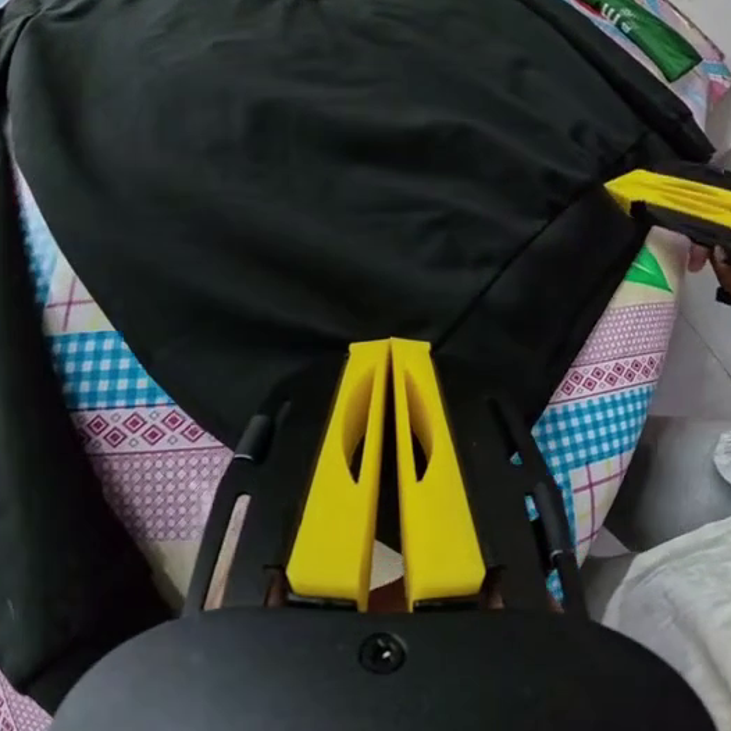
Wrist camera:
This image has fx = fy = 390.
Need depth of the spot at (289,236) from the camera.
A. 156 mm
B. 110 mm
A
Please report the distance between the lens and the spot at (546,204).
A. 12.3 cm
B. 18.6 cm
B
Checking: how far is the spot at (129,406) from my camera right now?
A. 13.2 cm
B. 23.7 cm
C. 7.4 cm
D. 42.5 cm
A
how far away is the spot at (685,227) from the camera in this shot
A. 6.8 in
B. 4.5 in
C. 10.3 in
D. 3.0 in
A
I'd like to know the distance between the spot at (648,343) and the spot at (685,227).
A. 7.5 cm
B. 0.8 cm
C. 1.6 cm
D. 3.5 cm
A
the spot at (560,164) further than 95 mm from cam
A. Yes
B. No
A
